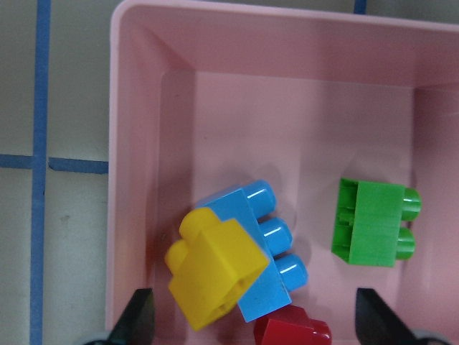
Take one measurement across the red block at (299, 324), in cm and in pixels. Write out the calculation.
Physical size ≈ 6.0 cm
Opposite edges: (254, 324), (327, 324)
Apparent size = 327 - 254 = 73 px
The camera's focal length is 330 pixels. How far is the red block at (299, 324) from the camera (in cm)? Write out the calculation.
Distance from the camera = focal length * physical size / apparent size = 330 * 6.0 / 73 = 27.1 cm
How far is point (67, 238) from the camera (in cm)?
26.9
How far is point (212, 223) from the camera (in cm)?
23.1
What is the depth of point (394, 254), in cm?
25.0
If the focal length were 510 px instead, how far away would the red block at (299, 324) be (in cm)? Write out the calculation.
Distance from the camera = focal length * physical size / apparent size = 510 * 6.0 / 73 = 41.9 cm
